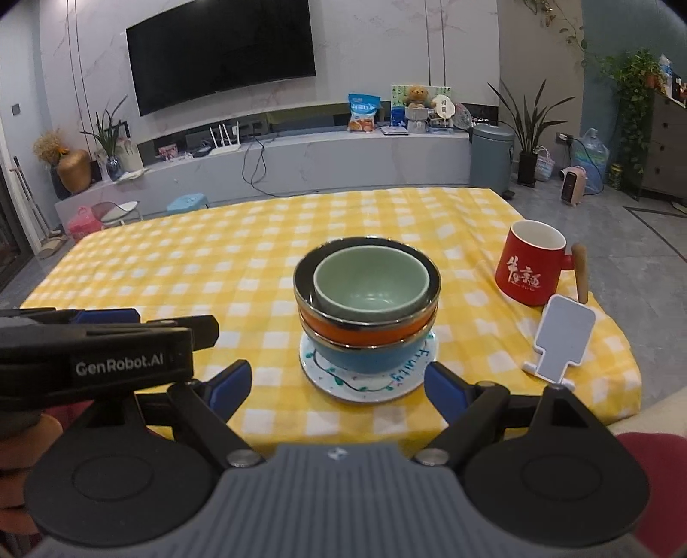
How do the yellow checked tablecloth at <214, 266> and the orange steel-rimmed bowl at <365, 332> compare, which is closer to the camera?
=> the orange steel-rimmed bowl
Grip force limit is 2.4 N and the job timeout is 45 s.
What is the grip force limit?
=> The grip force limit is 2.4 N.
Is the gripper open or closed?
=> The gripper is open.
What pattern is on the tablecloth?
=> The tablecloth has a checked pattern.
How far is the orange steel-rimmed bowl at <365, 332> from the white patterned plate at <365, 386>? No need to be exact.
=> 8cm
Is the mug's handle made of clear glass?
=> No, the mug's handle is brown and looks like wood.
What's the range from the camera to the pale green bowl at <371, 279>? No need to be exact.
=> 29cm
